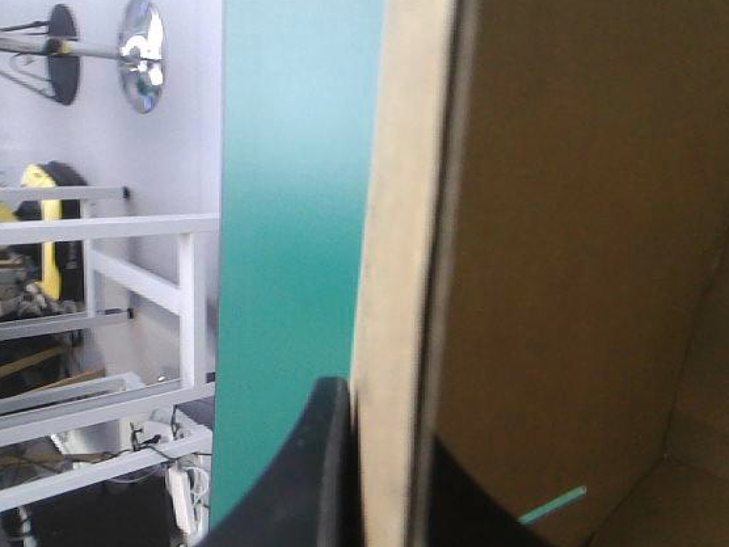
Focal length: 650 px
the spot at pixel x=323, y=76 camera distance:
0.425 metres
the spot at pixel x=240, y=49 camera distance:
0.501 metres
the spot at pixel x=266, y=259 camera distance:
0.501 metres
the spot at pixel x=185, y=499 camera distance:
1.859 metres
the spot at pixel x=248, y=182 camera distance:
0.510 metres
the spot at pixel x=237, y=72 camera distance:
0.507 metres
